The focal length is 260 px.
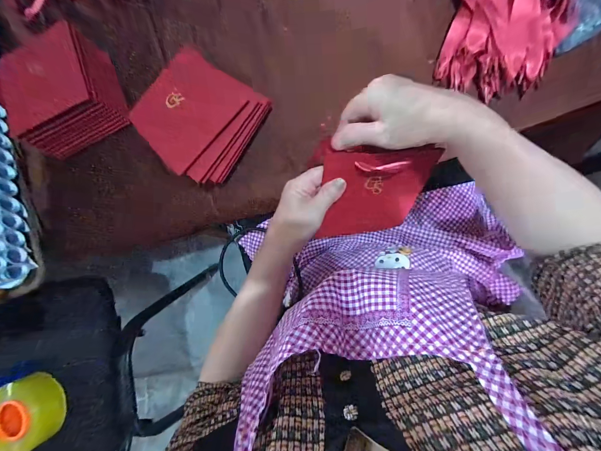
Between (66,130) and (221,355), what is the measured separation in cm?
56.1

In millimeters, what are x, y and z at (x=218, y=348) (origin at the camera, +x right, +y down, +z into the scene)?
(-100, 151, 318)

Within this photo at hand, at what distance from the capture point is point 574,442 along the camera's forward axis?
0.119 metres

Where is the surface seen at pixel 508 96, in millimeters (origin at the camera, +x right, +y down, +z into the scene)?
(271, -168, 338)

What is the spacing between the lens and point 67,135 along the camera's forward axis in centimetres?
53.5

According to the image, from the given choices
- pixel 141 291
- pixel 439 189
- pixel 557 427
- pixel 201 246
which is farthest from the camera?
pixel 201 246

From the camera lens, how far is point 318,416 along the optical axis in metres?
0.182

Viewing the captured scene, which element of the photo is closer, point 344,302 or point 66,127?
point 344,302

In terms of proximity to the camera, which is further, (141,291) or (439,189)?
(141,291)

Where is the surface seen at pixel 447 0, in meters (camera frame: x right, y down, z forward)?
(0.204, -0.312, 0.361)

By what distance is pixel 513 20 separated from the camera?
1.043 feet

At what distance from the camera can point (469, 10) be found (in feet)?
1.103

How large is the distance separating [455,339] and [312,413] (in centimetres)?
11.3

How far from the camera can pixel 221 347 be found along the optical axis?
0.317m

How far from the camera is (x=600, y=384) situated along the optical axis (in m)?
0.144

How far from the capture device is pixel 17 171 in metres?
0.448

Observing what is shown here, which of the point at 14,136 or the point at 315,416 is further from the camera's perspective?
the point at 14,136

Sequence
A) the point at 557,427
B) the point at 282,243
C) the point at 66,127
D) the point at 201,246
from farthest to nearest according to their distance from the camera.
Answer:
the point at 201,246 > the point at 66,127 > the point at 282,243 > the point at 557,427

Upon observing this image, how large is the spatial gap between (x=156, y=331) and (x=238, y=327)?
67.2 cm

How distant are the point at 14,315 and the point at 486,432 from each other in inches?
30.27

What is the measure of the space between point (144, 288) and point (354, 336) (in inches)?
31.80

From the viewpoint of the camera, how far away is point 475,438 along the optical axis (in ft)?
0.450

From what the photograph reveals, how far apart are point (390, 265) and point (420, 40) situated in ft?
1.101
